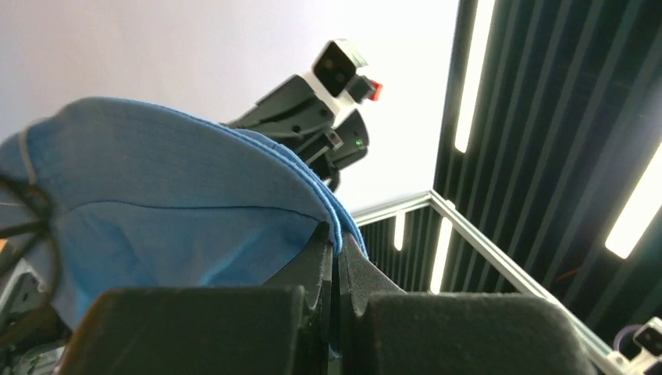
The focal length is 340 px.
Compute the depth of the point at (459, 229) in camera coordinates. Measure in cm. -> 96.0 centimetres
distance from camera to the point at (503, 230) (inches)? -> 100.0 inches
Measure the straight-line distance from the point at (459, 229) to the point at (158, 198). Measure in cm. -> 92.5 centimetres
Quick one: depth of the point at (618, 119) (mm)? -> 1654 millimetres
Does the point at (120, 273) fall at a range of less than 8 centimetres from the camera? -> no
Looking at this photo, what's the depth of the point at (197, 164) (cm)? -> 14.0 centimetres
